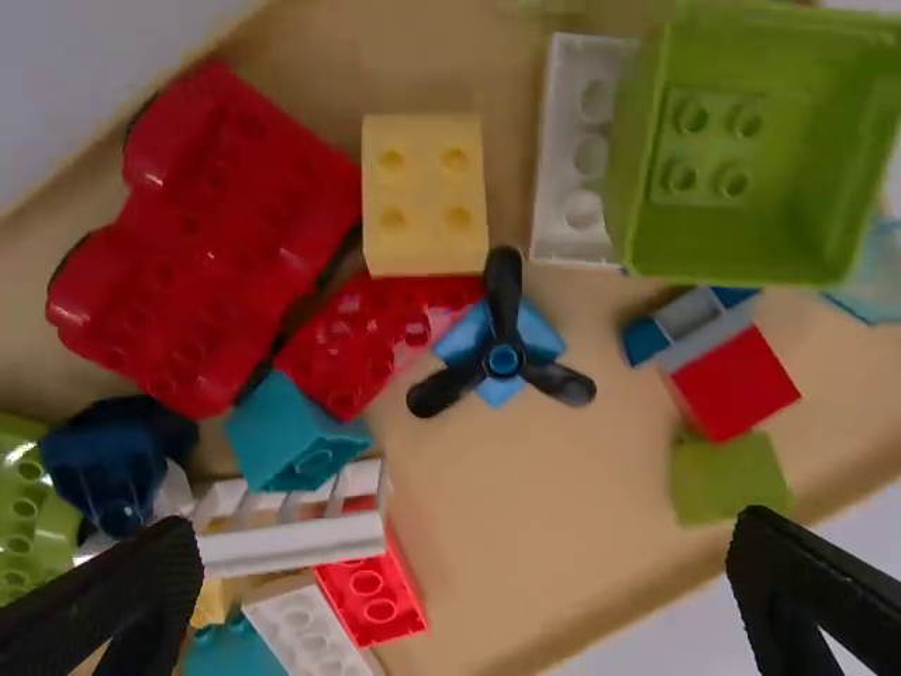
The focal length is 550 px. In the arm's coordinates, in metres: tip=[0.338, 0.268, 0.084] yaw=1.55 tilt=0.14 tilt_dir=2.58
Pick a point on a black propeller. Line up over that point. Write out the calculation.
Black propeller: pixel (503, 354)
Going straight down, the gripper lands at: (445, 366)
Gap right in the image ≈ 0.018 m
Gap up in the image ≈ 0.003 m
Image right, in the arm's axes = (cos(yaw), sin(yaw)) = (cos(1.55), sin(1.55)) = (0.021, 1.000)
Image up, in the arm's axes = (-sin(yaw), cos(yaw)) = (-1.000, 0.021)
Move = gap right × image right + gap up × image up = 0.018 × (0.021, 1.000) + 0.003 × (-1.000, 0.021) = (-0.003, 0.018) m
Target = tip + move = (0.338, 0.268) + (-0.003, 0.018) = (0.335, 0.286) m
Distance to move = √((-0.003)² + 0.018²) = 0.018 m
Already lined up (within 0.02 m)? 0.018 < 0.02, so yes
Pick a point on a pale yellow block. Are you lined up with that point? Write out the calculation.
Pale yellow block: pixel (424, 195)
Going straight down, the gripper lands at: (445, 366)
Gap right in the image ≈ -0.005 m
Gap up in the image ≈ 0.052 m
Image right, in the arm's axes = (cos(yaw), sin(yaw)) = (cos(1.55), sin(1.55)) = (0.021, 1.000)
Image up, in the arm's axes = (-sin(yaw), cos(yaw)) = (-1.000, 0.021)
Move = gap right × image right + gap up × image up = -0.005 × (0.021, 1.000) + 0.052 × (-1.000, 0.021) = (-0.052, -0.004) m
Target = tip + move = (0.338, 0.268) + (-0.052, -0.004) = (0.286, 0.264) m
Distance to move = √((-0.052)² + (-0.004)²) = 0.052 m
Lined up (within 0.02 m)? 0.052 ≥ 0.02, so no
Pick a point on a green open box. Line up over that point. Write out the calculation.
Green open box: pixel (859, 157)
Going straight down, the gripper lands at: (445, 366)
Gap right in the image ≈ 0.105 m
Gap up in the image ≈ 0.062 m
Image right, in the arm's axes = (cos(yaw), sin(yaw)) = (cos(1.55), sin(1.55)) = (0.021, 1.000)
Image up, in the arm's axes = (-sin(yaw), cos(yaw)) = (-1.000, 0.021)
Move = gap right × image right + gap up × image up = 0.105 × (0.021, 1.000) + 0.062 × (-1.000, 0.021) = (-0.060, 0.106) m
Target = tip + move = (0.338, 0.268) + (-0.060, 0.106) = (0.278, 0.374) m
Distance to move = √((-0.060)² + 0.106²) = 0.122 m
Already lined up (within 0.02 m)? 0.122 ≥ 0.02, so no
